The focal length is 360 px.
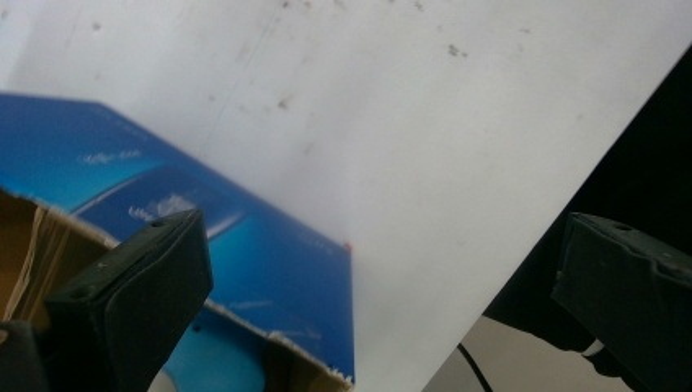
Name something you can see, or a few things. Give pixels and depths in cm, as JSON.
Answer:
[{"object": "box", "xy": [270, 270], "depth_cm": 20.3}]

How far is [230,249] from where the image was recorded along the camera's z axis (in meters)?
0.198

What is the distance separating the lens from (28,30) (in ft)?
0.905

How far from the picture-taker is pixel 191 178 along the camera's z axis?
0.255 meters

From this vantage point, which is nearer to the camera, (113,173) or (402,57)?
(113,173)

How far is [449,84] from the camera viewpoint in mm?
290

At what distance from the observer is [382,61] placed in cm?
28.5

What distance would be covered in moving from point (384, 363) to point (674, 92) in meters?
0.370

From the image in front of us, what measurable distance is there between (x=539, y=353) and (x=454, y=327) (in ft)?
3.016

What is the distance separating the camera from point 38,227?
142 millimetres

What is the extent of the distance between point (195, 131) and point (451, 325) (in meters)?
0.291

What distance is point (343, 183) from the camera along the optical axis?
1.004ft

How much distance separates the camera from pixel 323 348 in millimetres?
168

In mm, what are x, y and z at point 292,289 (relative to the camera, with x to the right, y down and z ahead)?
(-30, 53, 199)

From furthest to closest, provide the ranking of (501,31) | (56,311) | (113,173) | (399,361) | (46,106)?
(399,361)
(501,31)
(46,106)
(113,173)
(56,311)

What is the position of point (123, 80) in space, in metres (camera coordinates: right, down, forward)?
(-0.181, -0.094, 0.285)

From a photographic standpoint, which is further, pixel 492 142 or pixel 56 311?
pixel 492 142

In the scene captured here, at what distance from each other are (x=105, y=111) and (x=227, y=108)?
91mm
